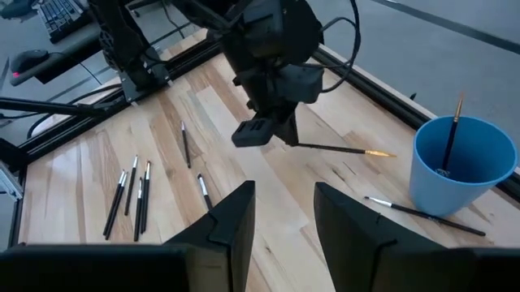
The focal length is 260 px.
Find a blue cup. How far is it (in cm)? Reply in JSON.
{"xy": [463, 165], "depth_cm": 31.6}
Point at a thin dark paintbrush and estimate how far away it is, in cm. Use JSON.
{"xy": [337, 149], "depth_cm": 44.3}
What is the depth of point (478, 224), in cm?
32.8
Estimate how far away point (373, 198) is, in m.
0.382
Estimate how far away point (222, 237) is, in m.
0.062
